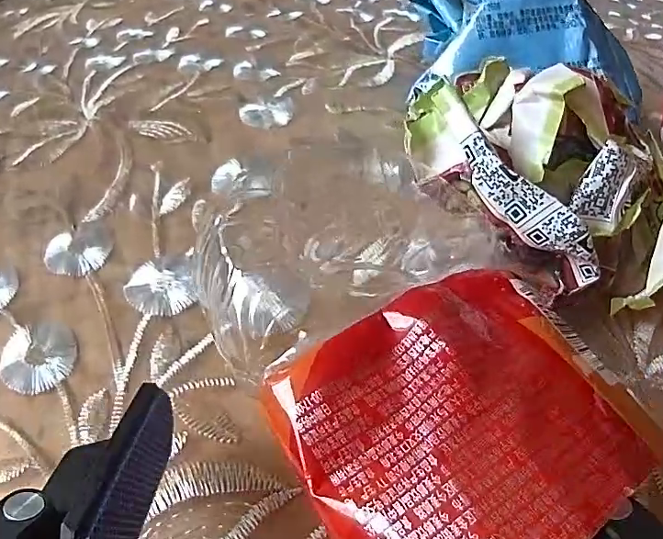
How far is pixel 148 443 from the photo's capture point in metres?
0.095

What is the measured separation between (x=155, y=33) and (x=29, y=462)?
10.38 inches

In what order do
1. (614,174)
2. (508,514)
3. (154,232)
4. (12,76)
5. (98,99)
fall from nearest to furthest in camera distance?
(508,514), (614,174), (154,232), (98,99), (12,76)

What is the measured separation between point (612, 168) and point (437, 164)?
1.83 inches

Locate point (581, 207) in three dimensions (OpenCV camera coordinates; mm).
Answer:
(61, -15, 129)

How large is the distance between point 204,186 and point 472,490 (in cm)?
14.8

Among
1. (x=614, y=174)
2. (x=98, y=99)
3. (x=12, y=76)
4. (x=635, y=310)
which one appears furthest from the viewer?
(x=12, y=76)

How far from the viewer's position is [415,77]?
9.99 inches

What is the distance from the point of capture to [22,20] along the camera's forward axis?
1.132ft

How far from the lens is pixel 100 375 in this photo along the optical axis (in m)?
0.140

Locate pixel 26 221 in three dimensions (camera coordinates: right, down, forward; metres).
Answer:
(-0.111, -0.017, 0.184)

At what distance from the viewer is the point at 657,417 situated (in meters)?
0.129

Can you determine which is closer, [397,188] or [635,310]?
[635,310]

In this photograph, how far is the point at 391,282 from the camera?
164 mm

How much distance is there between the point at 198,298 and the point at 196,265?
0.54 inches

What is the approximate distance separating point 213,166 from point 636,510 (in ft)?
0.579

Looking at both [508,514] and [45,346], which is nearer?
[508,514]

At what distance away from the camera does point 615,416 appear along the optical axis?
0.084 meters

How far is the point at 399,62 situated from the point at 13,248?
0.196m

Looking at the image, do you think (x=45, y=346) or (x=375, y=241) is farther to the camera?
(x=375, y=241)

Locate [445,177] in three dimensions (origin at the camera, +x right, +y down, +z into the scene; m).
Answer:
(0.030, -0.024, 0.146)

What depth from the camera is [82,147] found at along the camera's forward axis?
216mm

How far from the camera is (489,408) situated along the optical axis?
8.7 centimetres
